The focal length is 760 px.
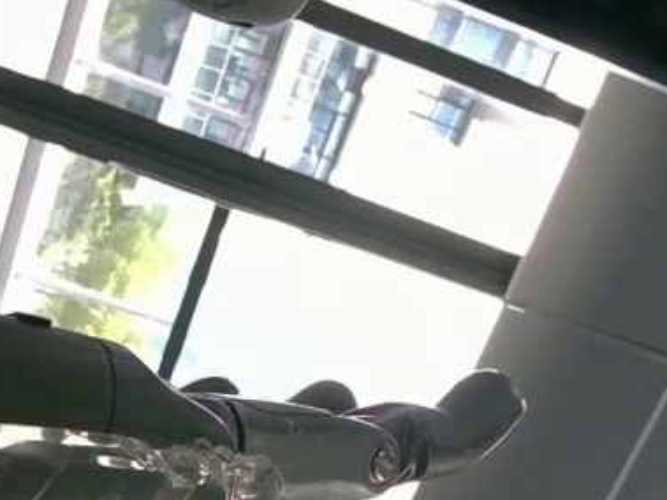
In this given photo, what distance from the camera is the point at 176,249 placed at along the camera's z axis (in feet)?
9.928

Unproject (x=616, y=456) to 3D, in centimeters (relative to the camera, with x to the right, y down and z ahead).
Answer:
(119.5, 87.1, 322.7)

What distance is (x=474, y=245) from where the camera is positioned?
3050 millimetres

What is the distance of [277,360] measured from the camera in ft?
10.324

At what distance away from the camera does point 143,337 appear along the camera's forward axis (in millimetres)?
3124

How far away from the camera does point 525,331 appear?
10.004 feet

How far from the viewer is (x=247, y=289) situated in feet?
10.064

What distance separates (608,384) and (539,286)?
1.752 ft

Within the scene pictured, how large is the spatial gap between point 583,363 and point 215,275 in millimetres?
1528

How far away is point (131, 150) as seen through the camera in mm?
2768

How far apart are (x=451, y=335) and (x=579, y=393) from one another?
572 millimetres

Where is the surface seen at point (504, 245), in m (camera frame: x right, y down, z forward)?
(0.690, -0.020, 3.087)

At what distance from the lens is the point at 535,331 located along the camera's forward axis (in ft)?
10.011

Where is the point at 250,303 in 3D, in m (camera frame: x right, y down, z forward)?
(-0.335, 0.215, 3.081)

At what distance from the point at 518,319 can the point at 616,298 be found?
401 millimetres

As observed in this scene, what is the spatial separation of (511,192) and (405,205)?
423 mm

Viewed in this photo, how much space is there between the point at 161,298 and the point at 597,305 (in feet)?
5.735

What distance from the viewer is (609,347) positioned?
121.34 inches
